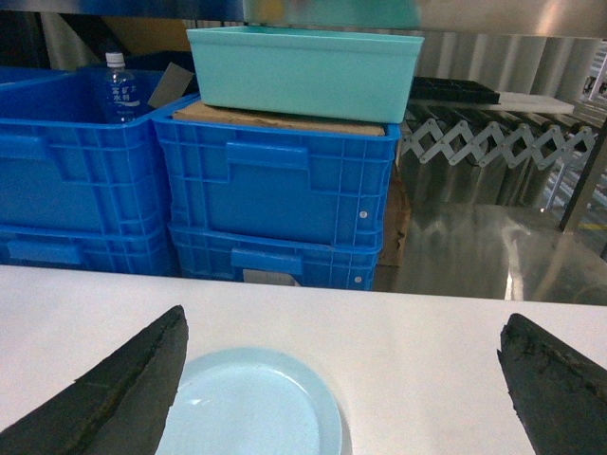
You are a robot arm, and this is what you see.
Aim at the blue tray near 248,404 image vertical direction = down
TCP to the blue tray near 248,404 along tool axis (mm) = 157
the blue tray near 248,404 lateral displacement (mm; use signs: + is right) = -69
